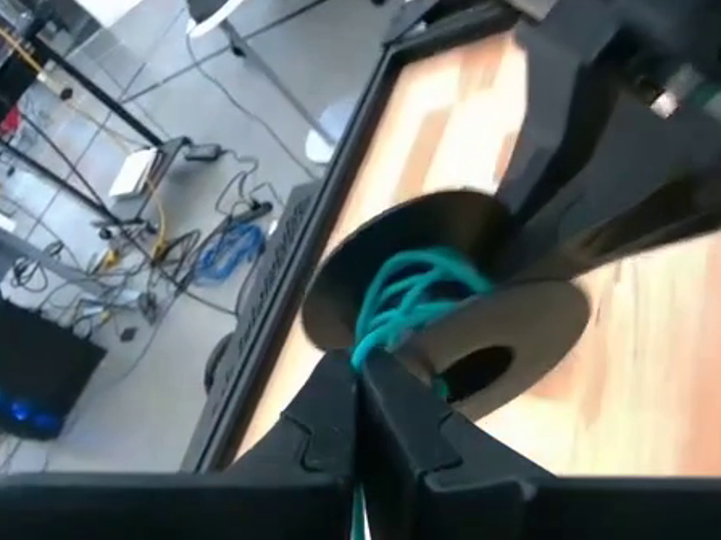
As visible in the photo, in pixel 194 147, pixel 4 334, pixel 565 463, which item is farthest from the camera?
pixel 194 147

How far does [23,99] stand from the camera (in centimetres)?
228.0

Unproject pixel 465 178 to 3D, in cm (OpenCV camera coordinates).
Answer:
(7.6, -6.8, 39.9)

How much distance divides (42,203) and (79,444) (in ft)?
5.276

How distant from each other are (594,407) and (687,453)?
0.136 feet

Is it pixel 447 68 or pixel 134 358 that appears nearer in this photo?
pixel 447 68

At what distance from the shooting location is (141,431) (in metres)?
1.776

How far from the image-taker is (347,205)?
466 mm

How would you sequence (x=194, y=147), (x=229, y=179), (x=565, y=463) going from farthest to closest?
(x=194, y=147)
(x=229, y=179)
(x=565, y=463)

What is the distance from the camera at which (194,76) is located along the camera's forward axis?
3524 mm

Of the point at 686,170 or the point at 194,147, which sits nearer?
the point at 686,170

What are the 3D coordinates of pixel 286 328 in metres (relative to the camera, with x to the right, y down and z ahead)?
(-0.061, 0.047, 0.418)

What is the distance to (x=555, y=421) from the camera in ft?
0.885

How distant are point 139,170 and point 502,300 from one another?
9.410 ft

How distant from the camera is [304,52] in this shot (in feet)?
8.647

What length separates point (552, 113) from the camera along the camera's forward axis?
147 millimetres

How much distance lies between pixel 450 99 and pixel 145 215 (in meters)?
2.518

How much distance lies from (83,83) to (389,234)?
284.8cm

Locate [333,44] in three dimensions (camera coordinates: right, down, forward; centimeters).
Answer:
(-13.6, -107.0, 249.0)

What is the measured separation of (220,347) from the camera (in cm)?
175.7

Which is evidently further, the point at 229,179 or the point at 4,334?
the point at 229,179

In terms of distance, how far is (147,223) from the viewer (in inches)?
102.50

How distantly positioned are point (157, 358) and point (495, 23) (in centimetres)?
184.7
